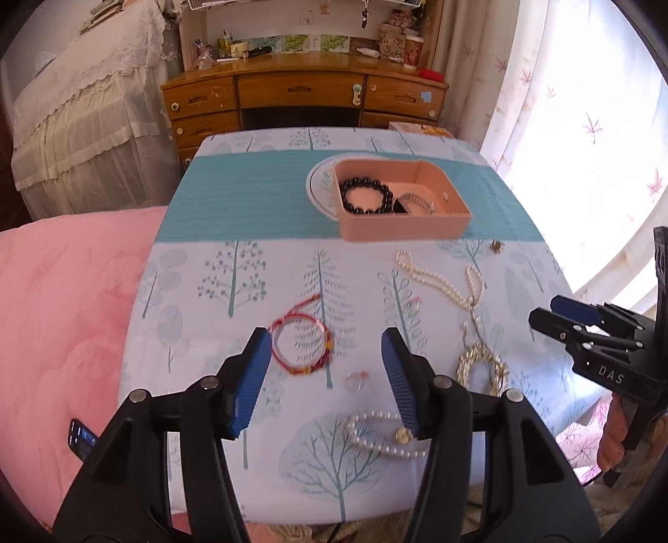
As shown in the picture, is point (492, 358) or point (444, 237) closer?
point (492, 358)

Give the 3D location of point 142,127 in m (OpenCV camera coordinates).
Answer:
(-0.798, -0.586, 0.781)

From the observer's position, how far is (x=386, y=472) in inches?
6.71

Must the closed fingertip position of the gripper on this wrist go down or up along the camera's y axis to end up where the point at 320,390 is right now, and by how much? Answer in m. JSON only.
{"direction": "down", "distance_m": 0.084}

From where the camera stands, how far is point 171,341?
233mm

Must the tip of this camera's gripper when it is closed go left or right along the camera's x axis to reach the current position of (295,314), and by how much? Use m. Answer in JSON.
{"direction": "left", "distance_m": 0.033}

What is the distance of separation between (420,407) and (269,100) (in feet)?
3.519

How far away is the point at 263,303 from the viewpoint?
270mm

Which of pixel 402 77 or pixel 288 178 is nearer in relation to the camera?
pixel 288 178

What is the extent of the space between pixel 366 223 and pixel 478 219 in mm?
222

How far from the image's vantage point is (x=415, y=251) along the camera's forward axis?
1.061 feet

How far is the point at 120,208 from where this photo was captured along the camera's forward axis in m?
1.060

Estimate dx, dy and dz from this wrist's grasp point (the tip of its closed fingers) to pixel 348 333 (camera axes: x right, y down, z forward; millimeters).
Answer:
(21, 37, 124)

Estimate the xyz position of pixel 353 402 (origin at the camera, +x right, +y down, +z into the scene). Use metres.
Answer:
(0.024, 0.129, 0.213)

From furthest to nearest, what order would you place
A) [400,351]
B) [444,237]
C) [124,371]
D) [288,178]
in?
[288,178] → [444,237] → [124,371] → [400,351]

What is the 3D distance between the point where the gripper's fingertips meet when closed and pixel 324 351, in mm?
121

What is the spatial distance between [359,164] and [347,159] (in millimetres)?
22

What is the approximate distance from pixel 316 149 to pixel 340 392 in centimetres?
41.9

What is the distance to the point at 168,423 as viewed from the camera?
0.197 feet

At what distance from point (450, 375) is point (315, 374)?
5.50 inches

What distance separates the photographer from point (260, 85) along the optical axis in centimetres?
79.4

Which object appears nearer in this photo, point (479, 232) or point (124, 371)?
point (124, 371)

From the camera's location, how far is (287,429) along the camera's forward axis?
194 mm

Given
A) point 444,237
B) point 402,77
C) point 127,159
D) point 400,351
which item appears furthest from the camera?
point 127,159

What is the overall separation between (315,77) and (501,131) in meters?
0.685

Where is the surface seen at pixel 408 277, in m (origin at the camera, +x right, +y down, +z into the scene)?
(0.097, 0.018, 0.298)

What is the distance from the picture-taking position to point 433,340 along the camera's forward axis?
0.825ft
